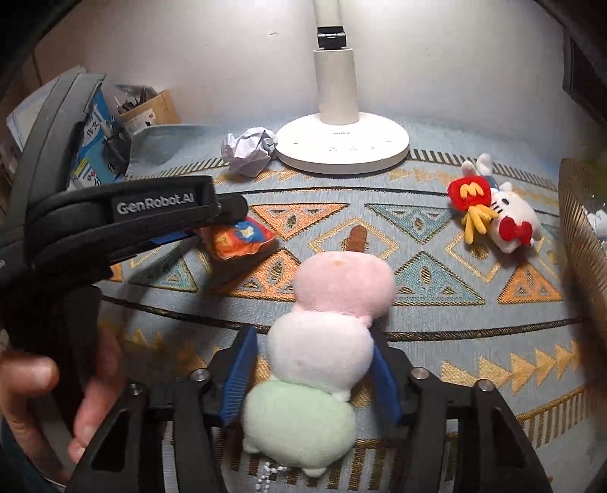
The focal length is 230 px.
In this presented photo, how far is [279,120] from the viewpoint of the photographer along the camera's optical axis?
1.002 ft

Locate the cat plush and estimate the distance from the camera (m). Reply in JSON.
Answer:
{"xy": [497, 212], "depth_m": 0.123}

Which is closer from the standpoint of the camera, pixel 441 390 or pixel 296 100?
pixel 441 390

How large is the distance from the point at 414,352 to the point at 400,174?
0.164m

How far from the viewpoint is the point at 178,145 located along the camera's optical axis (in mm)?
299

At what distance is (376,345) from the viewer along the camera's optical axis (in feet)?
0.305

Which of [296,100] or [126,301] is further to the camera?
[296,100]

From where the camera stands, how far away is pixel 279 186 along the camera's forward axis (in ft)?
0.688

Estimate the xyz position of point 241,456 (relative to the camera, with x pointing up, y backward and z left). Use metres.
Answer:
(-0.099, -0.091, 0.034)

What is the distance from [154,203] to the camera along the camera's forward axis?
0.064m

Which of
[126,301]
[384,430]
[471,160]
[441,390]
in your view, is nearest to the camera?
[441,390]

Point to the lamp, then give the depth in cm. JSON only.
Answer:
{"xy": [341, 148], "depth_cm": 20.7}

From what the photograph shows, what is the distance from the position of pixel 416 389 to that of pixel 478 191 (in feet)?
0.491

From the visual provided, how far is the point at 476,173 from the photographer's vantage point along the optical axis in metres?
0.144

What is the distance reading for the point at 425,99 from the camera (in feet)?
0.787

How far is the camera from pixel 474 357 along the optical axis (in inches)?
4.03

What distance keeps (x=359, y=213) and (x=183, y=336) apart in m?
0.156

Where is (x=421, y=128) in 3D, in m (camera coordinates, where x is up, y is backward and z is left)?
(0.197, -0.255, -0.162)

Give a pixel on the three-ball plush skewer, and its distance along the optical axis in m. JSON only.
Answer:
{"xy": [323, 341], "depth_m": 0.086}

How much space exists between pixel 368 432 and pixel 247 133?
249 mm
